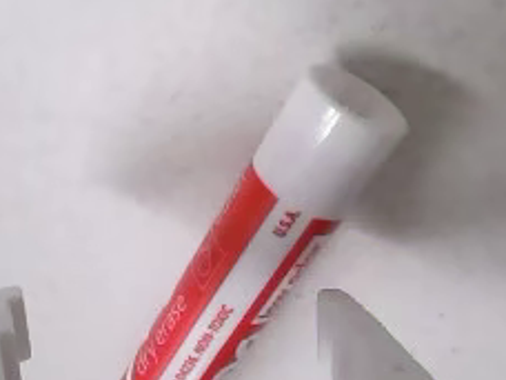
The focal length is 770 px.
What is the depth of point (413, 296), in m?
0.159
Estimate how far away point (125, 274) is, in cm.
16.8
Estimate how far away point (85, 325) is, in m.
0.176
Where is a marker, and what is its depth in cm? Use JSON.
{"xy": [334, 132], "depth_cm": 12.3}
